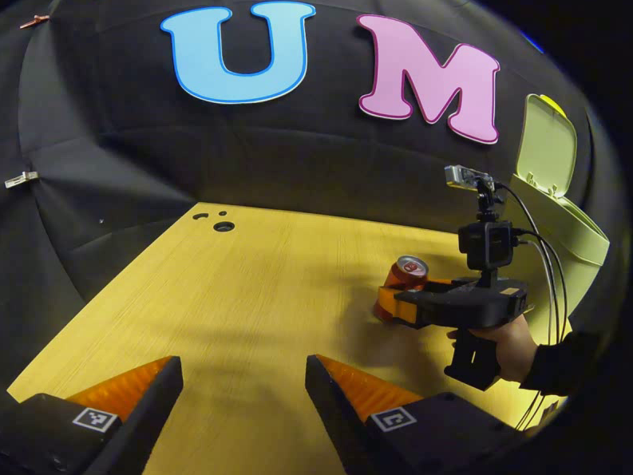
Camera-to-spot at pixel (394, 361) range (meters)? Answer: ~0.335 m.
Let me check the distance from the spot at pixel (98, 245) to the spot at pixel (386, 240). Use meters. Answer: ~0.818 m.
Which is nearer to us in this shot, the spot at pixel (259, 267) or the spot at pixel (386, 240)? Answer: The spot at pixel (259, 267).
